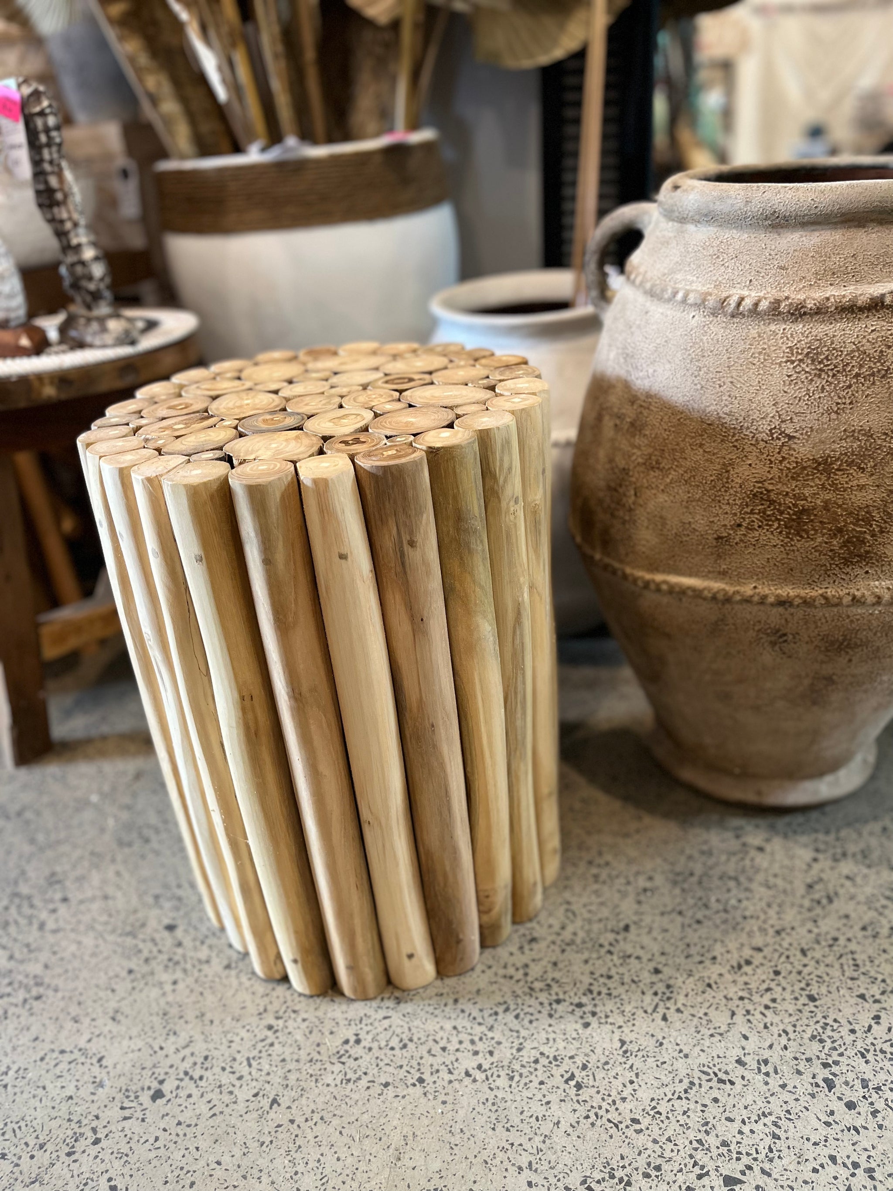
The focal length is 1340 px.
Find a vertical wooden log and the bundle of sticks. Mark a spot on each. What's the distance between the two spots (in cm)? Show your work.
Vertical wooden log: pixel (366, 712), depth: about 101.8 cm
Bundle of sticks: pixel (345, 647), depth: about 99.9 cm
Gap in the image plane: about 5.2 cm
Depth gap = 101.8 - 99.9 = 1.9 cm
Distance = sqrt(gap in the image plane^2 + depth gap^2) = sqrt(5.2^2 + 1.9^2) = 5.5 cm
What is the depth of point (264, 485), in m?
0.945
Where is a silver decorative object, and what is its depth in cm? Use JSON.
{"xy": [70, 229], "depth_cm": 134.3}
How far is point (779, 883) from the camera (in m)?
1.202
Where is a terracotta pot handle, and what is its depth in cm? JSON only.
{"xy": [603, 244], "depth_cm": 124.1}
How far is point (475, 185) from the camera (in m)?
1.905
